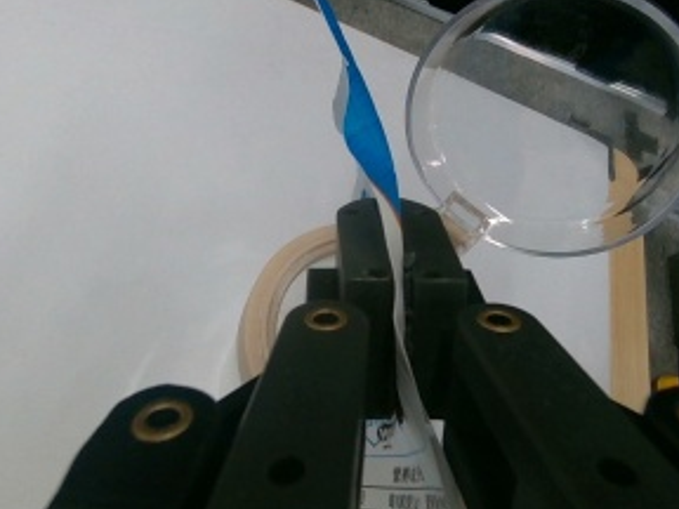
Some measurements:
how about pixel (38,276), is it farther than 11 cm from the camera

Yes

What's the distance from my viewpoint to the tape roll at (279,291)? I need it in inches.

6.2 in

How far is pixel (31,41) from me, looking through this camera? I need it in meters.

0.281 m

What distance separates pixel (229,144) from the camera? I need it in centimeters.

28.8 cm

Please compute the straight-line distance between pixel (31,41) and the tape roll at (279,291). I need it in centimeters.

23.3 cm

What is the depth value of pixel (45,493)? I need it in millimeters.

194 mm

